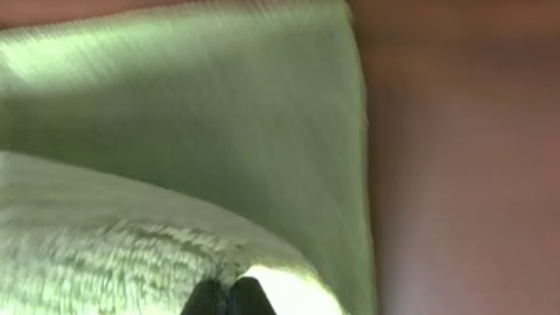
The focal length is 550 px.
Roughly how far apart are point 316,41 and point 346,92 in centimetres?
2.1

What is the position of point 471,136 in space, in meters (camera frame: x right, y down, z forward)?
(0.062, -0.007, 0.185)

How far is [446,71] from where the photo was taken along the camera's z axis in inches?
7.25

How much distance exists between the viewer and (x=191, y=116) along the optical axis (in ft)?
0.659

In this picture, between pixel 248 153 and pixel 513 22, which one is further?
pixel 248 153

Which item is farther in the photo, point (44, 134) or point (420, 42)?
point (44, 134)

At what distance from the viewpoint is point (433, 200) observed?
0.191m

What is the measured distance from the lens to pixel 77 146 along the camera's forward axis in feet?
0.697

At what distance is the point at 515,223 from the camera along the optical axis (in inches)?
7.37

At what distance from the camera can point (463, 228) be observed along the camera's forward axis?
190 mm

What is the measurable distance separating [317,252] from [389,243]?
25mm

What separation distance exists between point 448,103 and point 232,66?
75 mm

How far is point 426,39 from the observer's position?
18.4 centimetres

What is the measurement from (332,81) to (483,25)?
5.1 cm

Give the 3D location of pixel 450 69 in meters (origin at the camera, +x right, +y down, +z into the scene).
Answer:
(0.055, -0.029, 0.184)

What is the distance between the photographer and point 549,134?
0.181 meters

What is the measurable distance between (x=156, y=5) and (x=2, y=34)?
70mm

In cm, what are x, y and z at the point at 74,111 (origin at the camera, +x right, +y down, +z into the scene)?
(-8.2, -1.8, 21.0)

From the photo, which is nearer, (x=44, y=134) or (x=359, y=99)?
(x=359, y=99)

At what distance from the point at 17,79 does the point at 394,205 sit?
156mm

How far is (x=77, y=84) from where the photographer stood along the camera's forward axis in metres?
0.208
